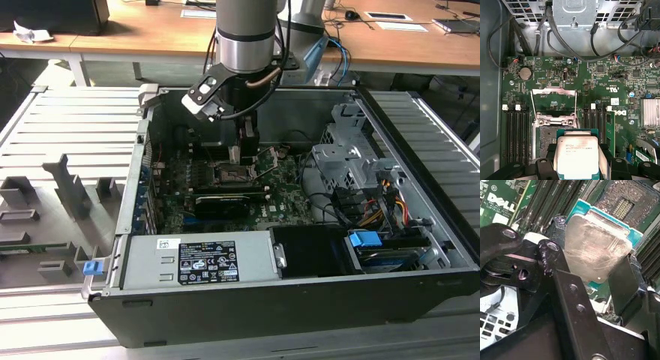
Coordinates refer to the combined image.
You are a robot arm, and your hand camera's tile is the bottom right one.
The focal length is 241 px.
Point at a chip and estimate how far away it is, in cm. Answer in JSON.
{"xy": [595, 243], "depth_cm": 14.4}
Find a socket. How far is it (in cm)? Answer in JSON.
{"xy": [628, 199], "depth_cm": 21.5}
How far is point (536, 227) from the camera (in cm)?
22.8
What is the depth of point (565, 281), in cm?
8.7
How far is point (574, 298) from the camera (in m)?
0.081
